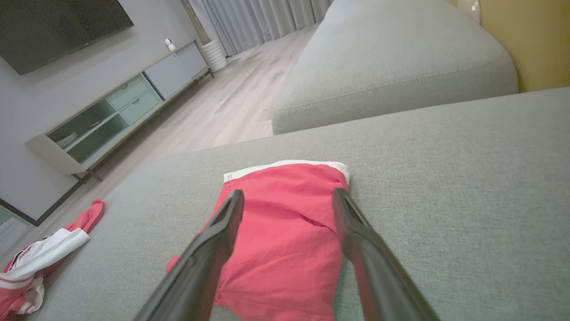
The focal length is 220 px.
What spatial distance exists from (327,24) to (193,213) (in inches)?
43.52

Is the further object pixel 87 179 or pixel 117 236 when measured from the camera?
pixel 87 179

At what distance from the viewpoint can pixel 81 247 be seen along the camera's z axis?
0.394m

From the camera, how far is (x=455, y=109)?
11.77 inches

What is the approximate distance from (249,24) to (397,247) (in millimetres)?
4194

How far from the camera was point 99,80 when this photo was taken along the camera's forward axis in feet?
6.910

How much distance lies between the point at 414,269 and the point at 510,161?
146 millimetres

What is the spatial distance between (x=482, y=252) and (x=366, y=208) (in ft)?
0.302

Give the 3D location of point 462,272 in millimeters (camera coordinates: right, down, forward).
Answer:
(127, 67, 153)

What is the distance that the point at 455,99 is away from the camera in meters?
0.440

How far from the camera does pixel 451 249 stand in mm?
165

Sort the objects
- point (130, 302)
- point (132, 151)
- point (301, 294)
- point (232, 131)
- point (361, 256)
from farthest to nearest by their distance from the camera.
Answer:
point (132, 151) > point (232, 131) > point (130, 302) > point (301, 294) > point (361, 256)

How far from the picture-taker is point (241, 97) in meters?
1.932

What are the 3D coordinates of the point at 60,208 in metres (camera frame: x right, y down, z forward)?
(-1.858, 0.248, 1.737)

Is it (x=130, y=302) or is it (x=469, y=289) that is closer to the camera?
(x=469, y=289)

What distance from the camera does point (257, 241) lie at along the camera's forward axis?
0.566 ft

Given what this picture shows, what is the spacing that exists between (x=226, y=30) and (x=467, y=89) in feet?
13.598

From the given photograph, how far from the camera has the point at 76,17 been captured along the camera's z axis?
1.847m

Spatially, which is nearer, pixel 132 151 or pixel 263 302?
pixel 263 302

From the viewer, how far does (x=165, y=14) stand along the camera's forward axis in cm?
279.0

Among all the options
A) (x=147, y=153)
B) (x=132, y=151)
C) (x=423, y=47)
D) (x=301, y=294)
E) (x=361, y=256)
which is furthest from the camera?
(x=132, y=151)

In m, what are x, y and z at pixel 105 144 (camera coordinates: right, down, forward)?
(-1.570, -0.294, 1.871)

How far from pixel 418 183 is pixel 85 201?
2175 millimetres
